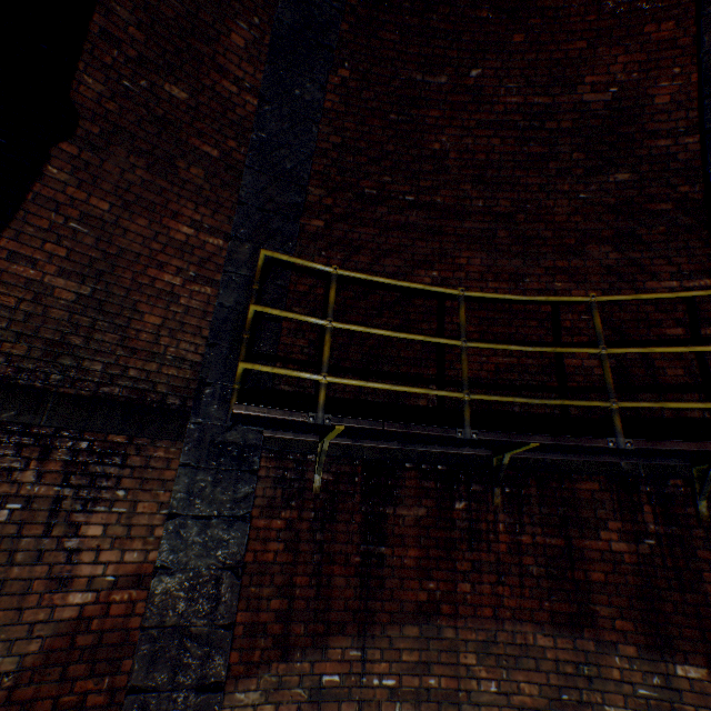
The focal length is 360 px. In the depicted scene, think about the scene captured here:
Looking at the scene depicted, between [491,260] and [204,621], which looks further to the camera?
[491,260]

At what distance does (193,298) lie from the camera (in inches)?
143

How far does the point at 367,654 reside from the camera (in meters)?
3.17

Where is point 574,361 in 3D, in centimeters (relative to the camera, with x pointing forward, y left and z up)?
(407, -251, -7)

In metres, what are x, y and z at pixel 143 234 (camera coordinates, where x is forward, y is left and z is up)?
(3.47, 2.07, 1.18)

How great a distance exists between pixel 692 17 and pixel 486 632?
21.8ft

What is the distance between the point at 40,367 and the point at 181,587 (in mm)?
2124

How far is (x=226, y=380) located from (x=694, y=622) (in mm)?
4752

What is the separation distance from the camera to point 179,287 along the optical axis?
3.59 metres

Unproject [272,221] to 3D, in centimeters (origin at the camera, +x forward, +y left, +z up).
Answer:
(382, 89, 144)

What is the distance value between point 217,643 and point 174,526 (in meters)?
0.95

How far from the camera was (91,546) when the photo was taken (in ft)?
9.20

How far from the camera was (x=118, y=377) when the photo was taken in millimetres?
3191

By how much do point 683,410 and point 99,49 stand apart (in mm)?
6692

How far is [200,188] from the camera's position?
12.3ft

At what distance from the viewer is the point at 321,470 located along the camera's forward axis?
11.5 feet

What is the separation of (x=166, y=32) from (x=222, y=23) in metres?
0.57

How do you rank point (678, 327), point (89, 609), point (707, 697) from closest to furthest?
point (89, 609) < point (707, 697) < point (678, 327)

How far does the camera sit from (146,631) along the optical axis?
2650 millimetres

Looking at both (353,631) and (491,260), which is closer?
(353,631)

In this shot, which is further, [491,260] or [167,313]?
[491,260]

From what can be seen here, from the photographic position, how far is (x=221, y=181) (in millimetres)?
3812

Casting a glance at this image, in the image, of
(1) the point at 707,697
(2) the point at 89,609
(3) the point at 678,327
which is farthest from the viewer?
(3) the point at 678,327
